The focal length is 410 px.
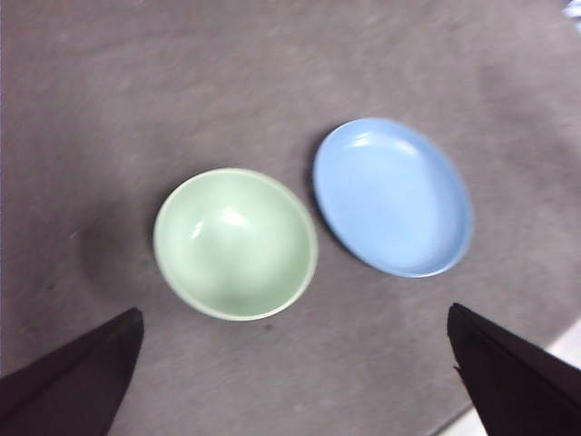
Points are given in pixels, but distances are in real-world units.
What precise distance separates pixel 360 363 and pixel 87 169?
12.45 inches

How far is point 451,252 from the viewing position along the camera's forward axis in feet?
1.538

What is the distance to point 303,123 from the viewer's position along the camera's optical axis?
49.6 centimetres

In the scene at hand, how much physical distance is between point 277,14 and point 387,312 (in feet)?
1.358

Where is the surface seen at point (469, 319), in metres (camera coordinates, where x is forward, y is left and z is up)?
(0.107, -0.045, -0.026)

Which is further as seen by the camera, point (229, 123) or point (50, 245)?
point (229, 123)

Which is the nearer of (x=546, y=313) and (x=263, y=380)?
(x=263, y=380)

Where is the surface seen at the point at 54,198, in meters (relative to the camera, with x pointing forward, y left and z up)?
(0.364, 0.213, 0.017)

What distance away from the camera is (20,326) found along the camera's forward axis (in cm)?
31.7

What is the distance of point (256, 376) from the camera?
1.186ft

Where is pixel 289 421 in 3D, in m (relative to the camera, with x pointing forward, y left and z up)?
(0.355, 0.007, -0.175)

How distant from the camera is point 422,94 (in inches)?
23.42

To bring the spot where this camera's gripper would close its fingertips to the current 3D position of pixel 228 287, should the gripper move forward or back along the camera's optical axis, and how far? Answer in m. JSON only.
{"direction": "forward", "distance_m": 0.245}

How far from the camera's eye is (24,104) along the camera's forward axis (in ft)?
1.275

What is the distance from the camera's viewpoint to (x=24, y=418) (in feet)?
0.250

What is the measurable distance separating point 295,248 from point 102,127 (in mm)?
224

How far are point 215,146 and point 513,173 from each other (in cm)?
42.3

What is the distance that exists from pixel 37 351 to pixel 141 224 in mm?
129

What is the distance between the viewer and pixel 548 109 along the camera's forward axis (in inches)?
27.15

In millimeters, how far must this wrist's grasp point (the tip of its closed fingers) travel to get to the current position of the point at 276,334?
273

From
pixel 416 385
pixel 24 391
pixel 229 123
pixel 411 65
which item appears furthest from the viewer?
pixel 411 65

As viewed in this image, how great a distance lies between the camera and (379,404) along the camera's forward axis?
387mm

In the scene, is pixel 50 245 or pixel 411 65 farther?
pixel 411 65

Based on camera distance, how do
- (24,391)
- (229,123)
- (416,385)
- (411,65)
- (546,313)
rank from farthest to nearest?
(411,65)
(546,313)
(229,123)
(416,385)
(24,391)

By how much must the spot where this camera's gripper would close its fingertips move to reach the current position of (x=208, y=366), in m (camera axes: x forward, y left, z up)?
(0.229, 0.077, -0.097)

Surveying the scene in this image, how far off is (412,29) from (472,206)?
307 millimetres

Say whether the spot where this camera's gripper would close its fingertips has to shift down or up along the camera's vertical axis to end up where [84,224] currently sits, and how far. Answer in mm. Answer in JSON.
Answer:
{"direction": "up", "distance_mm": 24}
